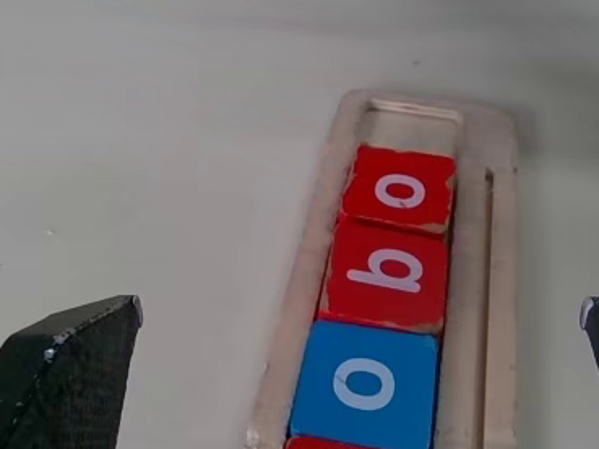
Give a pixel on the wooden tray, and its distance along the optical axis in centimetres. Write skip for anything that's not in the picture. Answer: (497, 368), 15cm
